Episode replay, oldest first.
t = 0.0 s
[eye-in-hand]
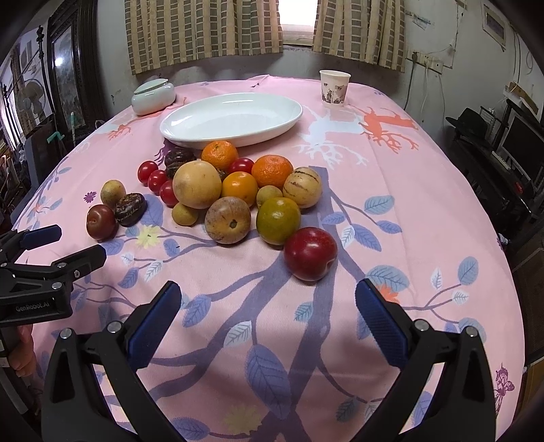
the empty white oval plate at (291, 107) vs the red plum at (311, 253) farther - The empty white oval plate
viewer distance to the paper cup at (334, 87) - 38.0 centimeters
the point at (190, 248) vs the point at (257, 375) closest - The point at (257, 375)
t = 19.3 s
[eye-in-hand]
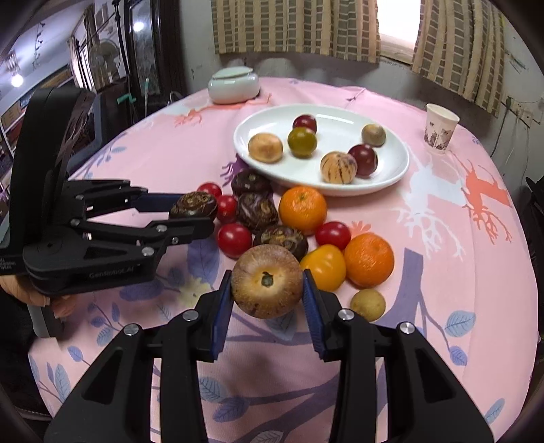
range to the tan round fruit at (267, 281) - 10.4 centimeters
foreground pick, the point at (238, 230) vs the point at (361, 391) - The point at (361, 391)
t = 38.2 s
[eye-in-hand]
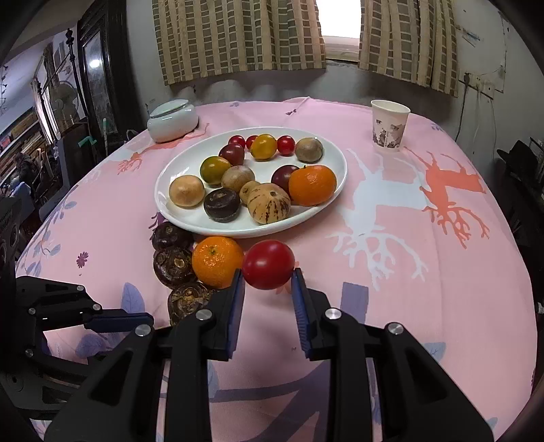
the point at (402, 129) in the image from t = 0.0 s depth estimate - 32.8 centimeters
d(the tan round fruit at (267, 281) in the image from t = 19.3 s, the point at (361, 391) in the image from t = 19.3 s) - 7.1 centimeters
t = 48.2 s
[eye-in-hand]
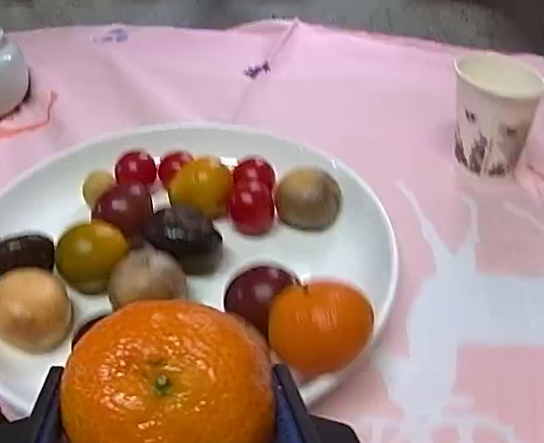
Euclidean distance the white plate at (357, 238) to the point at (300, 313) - 11.3 centimeters
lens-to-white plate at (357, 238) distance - 31.1 centimeters
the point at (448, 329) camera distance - 27.2 centimeters
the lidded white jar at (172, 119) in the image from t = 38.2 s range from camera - 41.8 centimeters
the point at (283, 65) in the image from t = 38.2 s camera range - 73.6 centimeters
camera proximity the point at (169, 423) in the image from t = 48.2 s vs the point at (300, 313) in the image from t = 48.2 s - The point at (169, 423) in the image from t = 48.2 s
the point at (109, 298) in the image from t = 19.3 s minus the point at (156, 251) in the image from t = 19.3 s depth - 4.7 centimeters
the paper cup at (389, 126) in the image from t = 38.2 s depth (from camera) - 27.7 centimeters
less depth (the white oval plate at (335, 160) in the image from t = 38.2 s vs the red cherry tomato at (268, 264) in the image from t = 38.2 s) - The red cherry tomato
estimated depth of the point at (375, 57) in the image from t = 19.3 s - 63.9 centimeters
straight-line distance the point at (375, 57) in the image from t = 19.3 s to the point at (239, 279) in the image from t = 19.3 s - 107.0 centimeters
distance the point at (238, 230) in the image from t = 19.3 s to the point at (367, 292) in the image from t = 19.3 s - 11.8 centimeters
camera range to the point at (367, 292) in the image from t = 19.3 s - 13.9 centimeters
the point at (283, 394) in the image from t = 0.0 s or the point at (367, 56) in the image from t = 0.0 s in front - The point at (283, 394) in the image from t = 0.0 s
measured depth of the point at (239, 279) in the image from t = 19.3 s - 10.7 centimeters
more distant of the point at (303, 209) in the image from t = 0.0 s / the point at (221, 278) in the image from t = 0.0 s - The point at (303, 209) in the image from t = 0.0 s
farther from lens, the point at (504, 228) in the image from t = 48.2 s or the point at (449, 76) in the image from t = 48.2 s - The point at (449, 76) in the image from t = 48.2 s
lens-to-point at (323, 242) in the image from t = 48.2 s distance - 32.2 centimeters
